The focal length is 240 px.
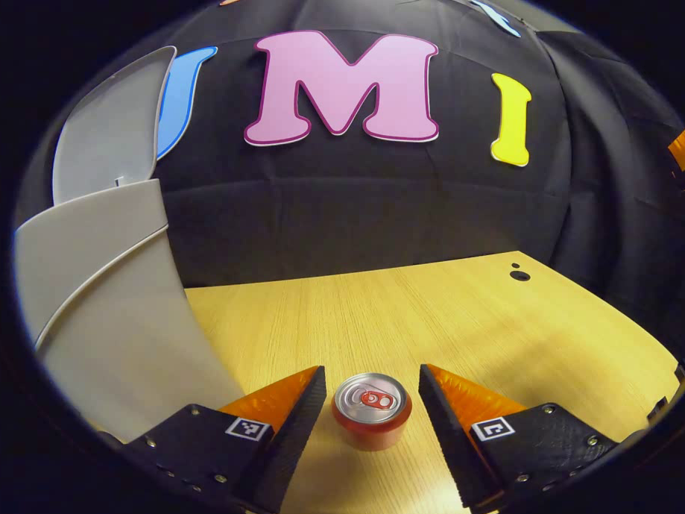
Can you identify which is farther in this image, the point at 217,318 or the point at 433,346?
the point at 217,318

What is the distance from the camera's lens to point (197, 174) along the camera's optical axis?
14.20 inches

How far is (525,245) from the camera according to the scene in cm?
59.8

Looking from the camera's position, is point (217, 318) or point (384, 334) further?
point (217, 318)

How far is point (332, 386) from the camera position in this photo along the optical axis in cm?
26.9

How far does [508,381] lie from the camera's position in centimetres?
22.7

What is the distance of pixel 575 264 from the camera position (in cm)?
53.8

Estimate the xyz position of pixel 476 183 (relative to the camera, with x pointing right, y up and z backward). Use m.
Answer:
(0.304, 0.197, -0.463)

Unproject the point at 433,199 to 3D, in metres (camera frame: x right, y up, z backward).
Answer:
(0.194, 0.143, -0.475)

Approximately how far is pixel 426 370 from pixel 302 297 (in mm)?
372

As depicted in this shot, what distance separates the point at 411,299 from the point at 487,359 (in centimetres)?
20.5

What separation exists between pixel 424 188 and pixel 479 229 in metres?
0.217

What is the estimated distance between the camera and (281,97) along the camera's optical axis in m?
0.315

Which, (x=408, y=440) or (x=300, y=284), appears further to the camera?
(x=300, y=284)

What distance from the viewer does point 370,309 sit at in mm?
430

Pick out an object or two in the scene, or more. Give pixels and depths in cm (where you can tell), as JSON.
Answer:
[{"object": "red pop can", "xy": [372, 409], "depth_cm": 13.0}, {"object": "grey garbage bin", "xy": [111, 309]}, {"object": "wooden desktop", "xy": [430, 315], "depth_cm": 39.5}]

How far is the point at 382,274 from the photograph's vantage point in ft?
1.801
